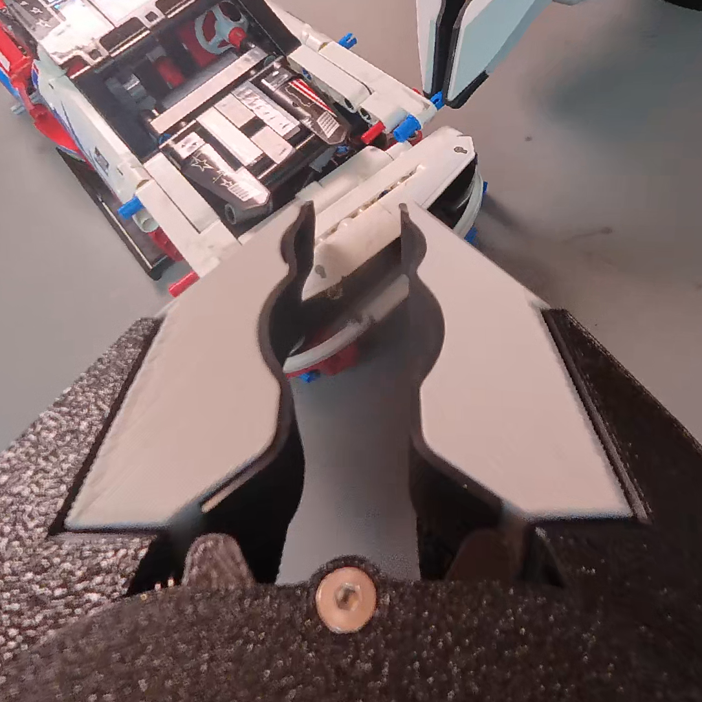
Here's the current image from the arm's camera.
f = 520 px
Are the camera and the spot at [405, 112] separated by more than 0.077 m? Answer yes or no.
Yes
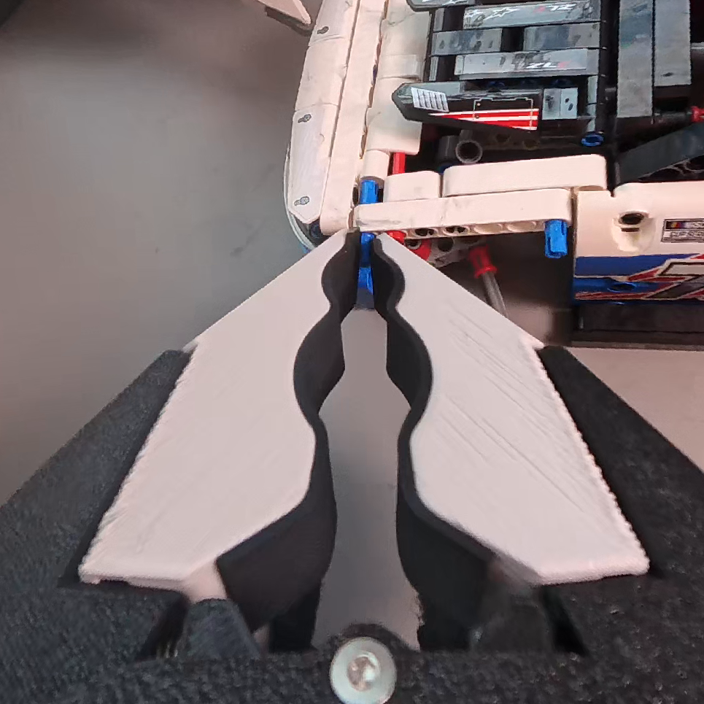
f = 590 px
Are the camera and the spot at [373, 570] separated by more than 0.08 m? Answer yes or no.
Yes
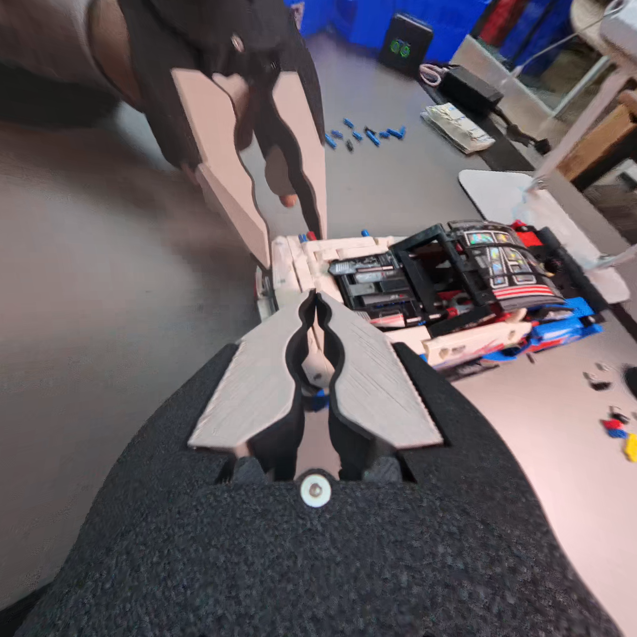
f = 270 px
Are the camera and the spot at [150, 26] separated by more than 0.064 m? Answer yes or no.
Yes
